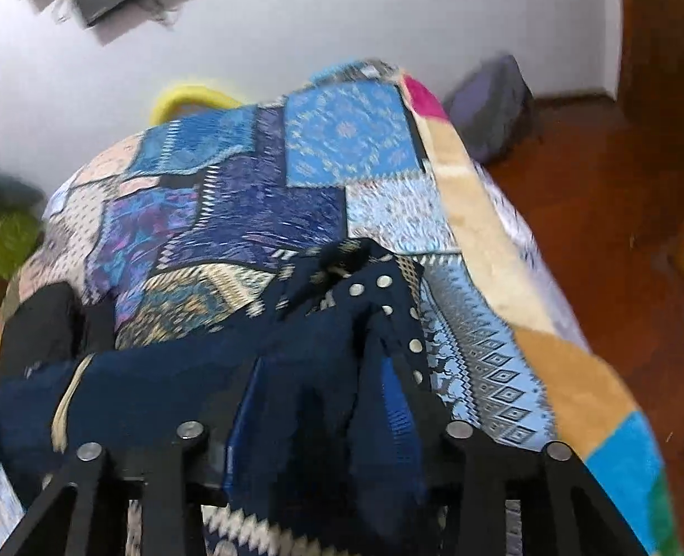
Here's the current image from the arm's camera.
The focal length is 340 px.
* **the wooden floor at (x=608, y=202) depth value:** 93.9 centimetres
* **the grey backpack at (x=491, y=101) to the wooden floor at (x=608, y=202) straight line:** 55.9 centimetres
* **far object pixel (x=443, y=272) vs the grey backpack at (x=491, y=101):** The grey backpack at (x=491, y=101)
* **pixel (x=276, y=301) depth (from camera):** 21.5 centimetres
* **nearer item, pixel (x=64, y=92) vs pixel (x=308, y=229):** Pixel (x=308, y=229)
